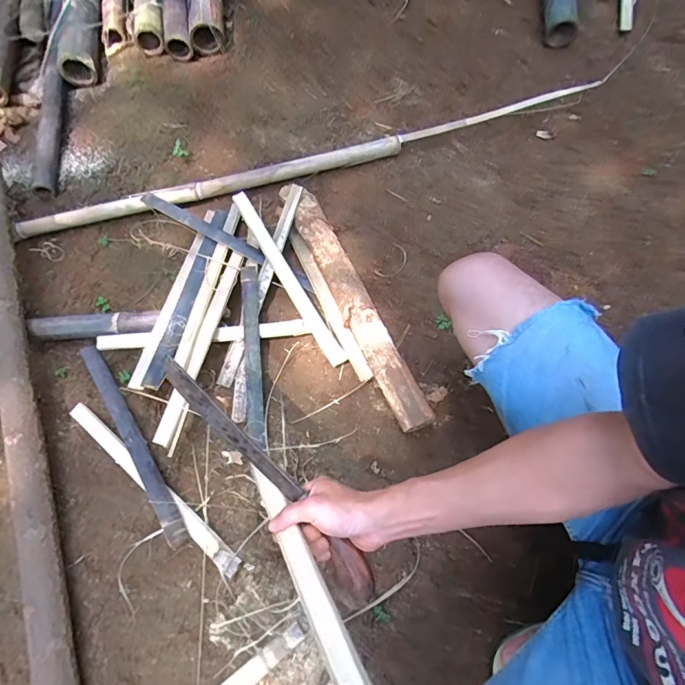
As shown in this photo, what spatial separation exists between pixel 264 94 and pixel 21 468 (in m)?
0.979

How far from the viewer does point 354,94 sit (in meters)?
1.091

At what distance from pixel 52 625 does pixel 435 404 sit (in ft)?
2.266

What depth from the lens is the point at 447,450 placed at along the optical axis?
2.518ft

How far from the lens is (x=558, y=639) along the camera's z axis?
0.467 meters

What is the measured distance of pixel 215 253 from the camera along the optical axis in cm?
90.1

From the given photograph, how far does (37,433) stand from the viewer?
2.389ft

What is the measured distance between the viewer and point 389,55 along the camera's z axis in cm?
113.0

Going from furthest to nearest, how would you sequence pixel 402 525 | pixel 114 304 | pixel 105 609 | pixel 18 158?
pixel 18 158, pixel 114 304, pixel 105 609, pixel 402 525

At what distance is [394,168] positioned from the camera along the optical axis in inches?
40.30

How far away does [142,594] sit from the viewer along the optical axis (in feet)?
2.253

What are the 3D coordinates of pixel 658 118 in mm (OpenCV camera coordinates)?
(701, -496, 951)

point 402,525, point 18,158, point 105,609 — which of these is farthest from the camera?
point 18,158

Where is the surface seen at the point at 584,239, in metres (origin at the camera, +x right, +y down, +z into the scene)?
(0.512, -0.218, 0.908)

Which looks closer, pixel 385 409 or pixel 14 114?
pixel 385 409

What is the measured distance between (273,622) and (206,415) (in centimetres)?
36.5

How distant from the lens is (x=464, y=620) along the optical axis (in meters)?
0.668

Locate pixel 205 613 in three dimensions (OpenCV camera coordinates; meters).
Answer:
(-0.216, 0.426, 0.674)

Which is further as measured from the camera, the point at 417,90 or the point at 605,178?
the point at 417,90

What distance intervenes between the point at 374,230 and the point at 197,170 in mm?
457

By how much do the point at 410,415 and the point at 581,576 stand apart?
32.4cm

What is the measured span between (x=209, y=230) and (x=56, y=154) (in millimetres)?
415

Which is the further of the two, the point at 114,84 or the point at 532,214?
the point at 114,84
